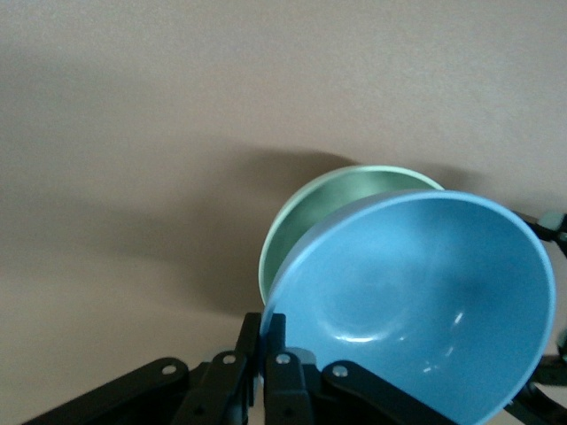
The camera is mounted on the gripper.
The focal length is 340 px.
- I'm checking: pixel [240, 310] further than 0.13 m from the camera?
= Yes
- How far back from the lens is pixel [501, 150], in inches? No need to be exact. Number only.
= 10
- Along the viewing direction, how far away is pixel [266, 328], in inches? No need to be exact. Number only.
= 6
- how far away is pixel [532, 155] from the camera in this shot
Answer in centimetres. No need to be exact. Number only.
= 26
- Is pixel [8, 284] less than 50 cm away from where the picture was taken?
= Yes
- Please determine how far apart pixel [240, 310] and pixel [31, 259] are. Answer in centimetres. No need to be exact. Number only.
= 16
